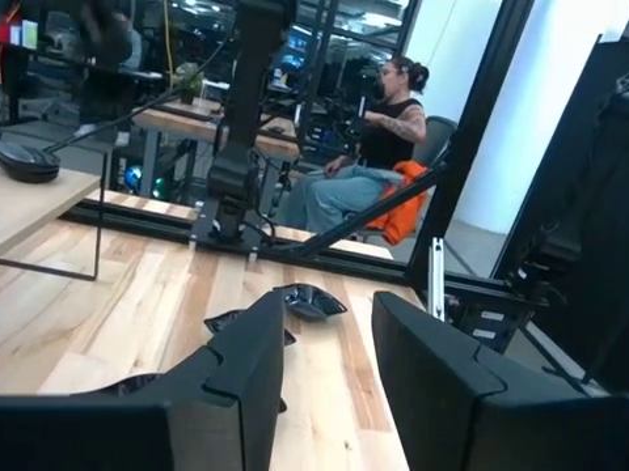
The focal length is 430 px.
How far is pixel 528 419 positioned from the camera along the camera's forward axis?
0.049 meters

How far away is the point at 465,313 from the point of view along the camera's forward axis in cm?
84.1

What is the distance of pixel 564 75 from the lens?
343.7 centimetres

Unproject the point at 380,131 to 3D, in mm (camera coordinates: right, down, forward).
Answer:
(353, -561, 2319)

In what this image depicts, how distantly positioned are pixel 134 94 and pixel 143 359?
3.739 m

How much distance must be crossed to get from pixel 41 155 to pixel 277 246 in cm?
40.6

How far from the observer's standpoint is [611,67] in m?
2.526

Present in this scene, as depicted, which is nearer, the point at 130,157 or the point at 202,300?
the point at 202,300

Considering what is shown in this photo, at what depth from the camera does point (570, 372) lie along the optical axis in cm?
250.0

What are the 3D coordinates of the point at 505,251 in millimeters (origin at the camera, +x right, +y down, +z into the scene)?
(1320, 115, 3011)

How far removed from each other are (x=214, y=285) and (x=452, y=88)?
380.4 centimetres

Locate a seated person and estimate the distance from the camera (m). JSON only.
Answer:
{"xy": [375, 156], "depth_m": 2.363}

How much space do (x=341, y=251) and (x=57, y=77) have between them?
13.093ft

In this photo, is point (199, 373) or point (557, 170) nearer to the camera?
point (199, 373)

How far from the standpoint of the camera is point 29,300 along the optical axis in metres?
0.493

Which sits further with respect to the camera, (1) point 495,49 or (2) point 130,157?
(2) point 130,157

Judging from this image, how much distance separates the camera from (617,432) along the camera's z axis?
3.8cm

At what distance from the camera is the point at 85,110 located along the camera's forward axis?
3703mm
